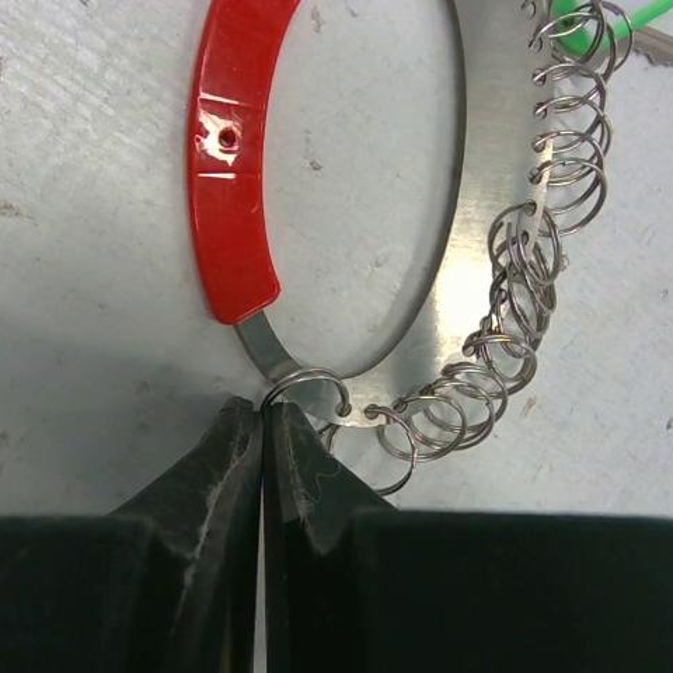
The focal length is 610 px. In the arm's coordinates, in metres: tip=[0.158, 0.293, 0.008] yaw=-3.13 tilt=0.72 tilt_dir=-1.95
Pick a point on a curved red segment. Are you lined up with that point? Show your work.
Curved red segment: pixel (218, 204)
Going straight down, the gripper lands at: (256, 404)
Gap right in the image ≈ -0.009 m
Gap up in the image ≈ 0.049 m
Image right, in the arm's axes = (cos(yaw), sin(yaw)) = (cos(-3.13), sin(-3.13)) = (-1.000, -0.012)
Image up, in the arm's axes = (-sin(yaw), cos(yaw)) = (0.012, -1.000)
Move = gap right * image right + gap up * image up = -0.009 * (-1.000, -0.012) + 0.049 * (0.012, -1.000) = (0.010, -0.049) m
Target = tip + move = (0.158, 0.293) + (0.010, -0.049) = (0.168, 0.244) m
Length of the move = sqrt(0.010^2 + (-0.049)^2) = 0.050 m
Lined up (within 0.02 m)? 0.050 >= 0.02, so no
